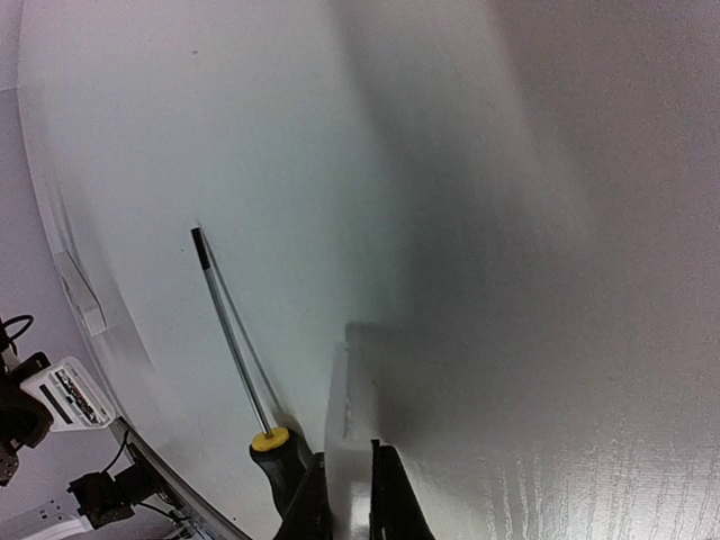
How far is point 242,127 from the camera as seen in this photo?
9.0cm

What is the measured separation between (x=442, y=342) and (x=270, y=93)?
0.07 m

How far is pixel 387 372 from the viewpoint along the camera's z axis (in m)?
0.09

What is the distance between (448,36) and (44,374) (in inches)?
11.98

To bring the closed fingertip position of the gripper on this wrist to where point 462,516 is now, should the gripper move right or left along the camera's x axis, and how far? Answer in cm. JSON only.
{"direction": "right", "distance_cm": 3.1}

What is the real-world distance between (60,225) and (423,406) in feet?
1.63

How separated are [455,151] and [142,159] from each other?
133 mm

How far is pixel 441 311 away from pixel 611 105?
46 millimetres

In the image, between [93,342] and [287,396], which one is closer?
[287,396]

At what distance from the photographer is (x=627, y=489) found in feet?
0.18

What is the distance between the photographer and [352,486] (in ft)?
0.23

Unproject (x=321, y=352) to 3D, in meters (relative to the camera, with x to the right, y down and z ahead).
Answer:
(-0.008, 0.022, 0.101)

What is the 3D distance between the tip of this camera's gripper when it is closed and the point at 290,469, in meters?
0.04

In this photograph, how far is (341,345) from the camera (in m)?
0.09

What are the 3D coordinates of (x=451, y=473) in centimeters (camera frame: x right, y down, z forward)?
(2.5, 5.0, 8.5)

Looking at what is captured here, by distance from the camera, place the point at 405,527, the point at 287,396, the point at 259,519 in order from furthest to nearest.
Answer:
the point at 259,519
the point at 287,396
the point at 405,527

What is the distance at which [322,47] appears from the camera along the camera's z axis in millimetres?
67

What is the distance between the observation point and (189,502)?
40.1 cm

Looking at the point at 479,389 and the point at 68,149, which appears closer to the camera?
the point at 479,389

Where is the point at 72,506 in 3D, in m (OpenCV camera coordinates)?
(-0.434, 0.367, 0.414)

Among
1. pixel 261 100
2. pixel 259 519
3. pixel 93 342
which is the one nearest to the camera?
pixel 261 100

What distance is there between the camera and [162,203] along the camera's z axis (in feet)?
0.45

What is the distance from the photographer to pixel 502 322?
64mm

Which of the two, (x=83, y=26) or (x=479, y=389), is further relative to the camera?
(x=83, y=26)

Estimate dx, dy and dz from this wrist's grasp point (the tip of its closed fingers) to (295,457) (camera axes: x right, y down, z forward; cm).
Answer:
(-1.9, 1.3, 3.0)

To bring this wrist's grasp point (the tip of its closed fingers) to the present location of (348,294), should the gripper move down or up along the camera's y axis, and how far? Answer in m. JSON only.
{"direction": "up", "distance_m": 0.047}

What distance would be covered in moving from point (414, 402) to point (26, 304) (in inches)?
31.81
